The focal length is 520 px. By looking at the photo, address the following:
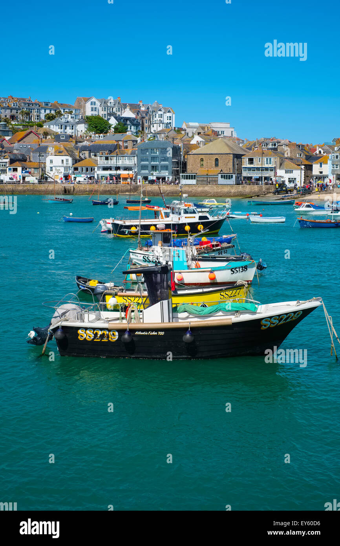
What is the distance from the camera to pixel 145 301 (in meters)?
19.7

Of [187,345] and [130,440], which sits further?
[187,345]

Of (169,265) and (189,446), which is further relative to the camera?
(169,265)

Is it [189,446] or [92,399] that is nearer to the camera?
[189,446]

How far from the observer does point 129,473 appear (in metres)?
12.4

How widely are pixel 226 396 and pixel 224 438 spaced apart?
246cm

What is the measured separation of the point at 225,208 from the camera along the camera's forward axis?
2990 inches

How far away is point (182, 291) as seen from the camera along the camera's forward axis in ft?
74.1

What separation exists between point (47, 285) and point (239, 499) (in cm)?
2114

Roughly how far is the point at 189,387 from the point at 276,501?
226 inches

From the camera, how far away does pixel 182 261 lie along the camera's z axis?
27.3m

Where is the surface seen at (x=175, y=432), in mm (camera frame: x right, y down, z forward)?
(145, 4357, 14133)

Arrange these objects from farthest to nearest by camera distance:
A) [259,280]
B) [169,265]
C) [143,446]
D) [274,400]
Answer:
[259,280]
[169,265]
[274,400]
[143,446]

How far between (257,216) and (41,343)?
2130 inches

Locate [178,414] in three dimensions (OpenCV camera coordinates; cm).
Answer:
(23, 414, 1509)

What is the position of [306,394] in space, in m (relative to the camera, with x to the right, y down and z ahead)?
(4.34, 3.87, 16.47)

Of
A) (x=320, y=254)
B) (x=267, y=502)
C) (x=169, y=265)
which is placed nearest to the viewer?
(x=267, y=502)

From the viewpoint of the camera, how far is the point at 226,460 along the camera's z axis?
12.8 meters

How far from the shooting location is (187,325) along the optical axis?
1722cm

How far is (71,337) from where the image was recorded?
1828cm

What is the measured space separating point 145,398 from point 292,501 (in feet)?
19.4

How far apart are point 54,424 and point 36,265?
943 inches

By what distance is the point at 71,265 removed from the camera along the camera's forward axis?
37.3 meters
